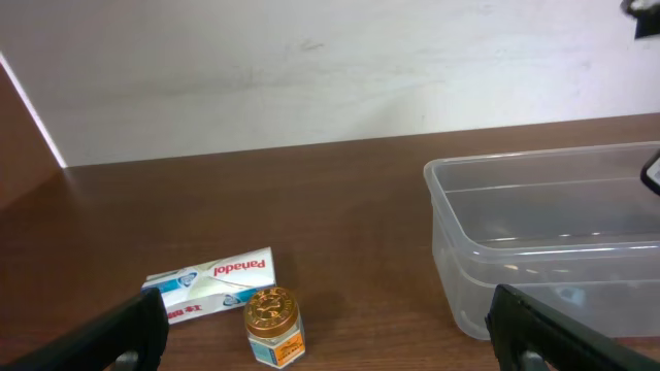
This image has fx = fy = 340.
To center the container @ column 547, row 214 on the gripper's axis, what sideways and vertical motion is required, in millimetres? The gripper should go 211 mm to the right and 96 mm down.
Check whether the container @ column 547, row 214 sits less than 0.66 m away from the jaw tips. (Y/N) Y
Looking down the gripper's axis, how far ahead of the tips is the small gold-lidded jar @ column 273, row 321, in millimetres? About 98 mm.
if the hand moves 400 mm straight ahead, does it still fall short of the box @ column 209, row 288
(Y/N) N
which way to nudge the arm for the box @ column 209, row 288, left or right left
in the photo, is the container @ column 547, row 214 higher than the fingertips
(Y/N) Y.
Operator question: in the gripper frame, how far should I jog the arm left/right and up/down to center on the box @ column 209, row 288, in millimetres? The alignment correction needed for the box @ column 209, row 288 in the gripper's frame is 108 mm to the left and 140 mm down.
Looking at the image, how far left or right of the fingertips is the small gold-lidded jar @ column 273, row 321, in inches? My estimate is 1.6 in to the left.
